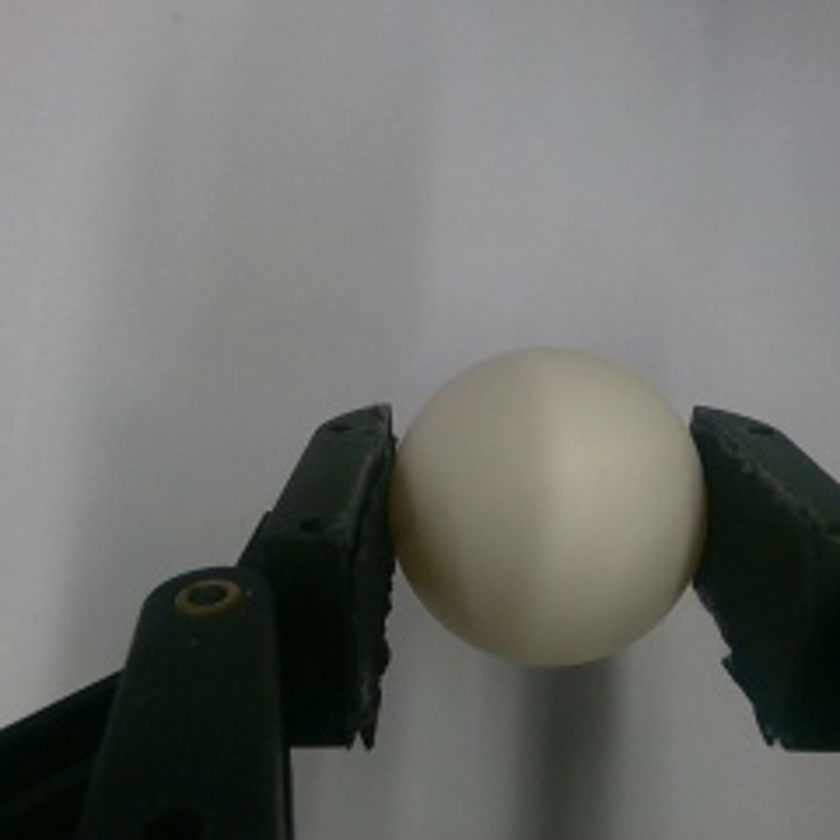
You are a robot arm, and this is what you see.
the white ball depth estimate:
2.9 inches
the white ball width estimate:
1.3 inches
